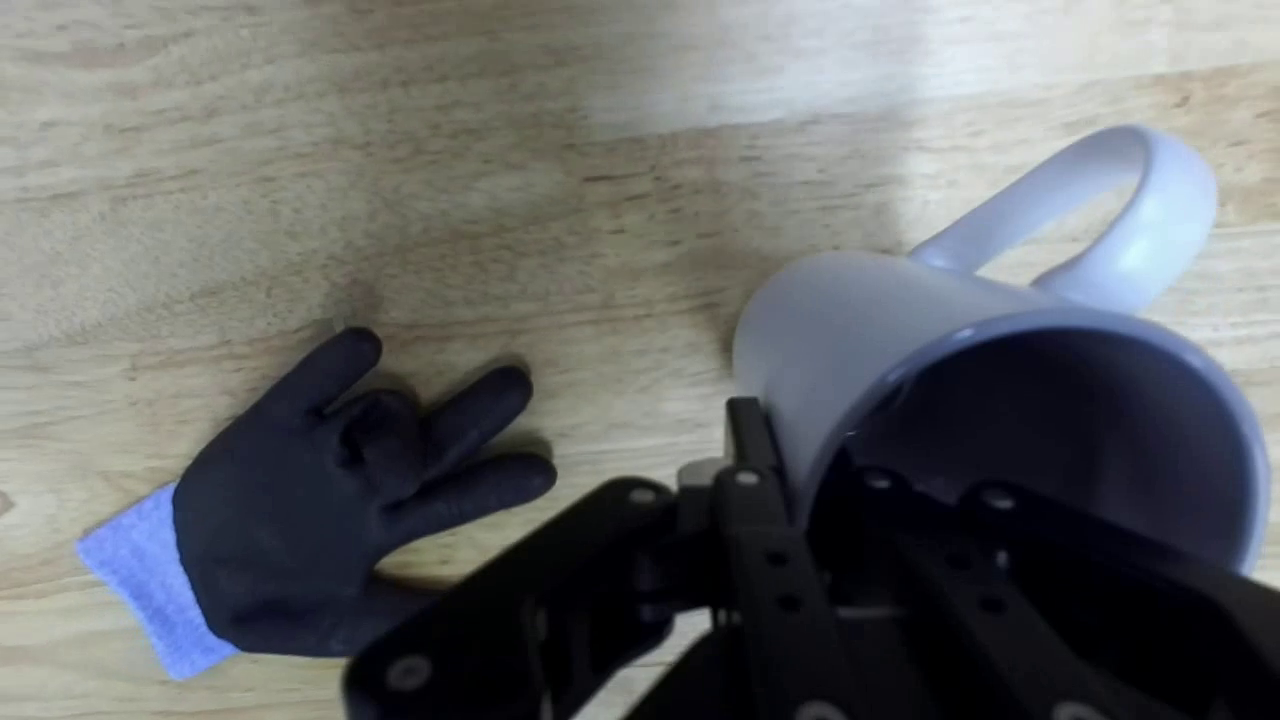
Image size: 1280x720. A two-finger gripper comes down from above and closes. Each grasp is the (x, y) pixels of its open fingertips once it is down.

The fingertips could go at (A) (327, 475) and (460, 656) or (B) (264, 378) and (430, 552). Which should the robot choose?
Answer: B

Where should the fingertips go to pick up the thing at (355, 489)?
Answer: [[254, 384], [421, 555]]

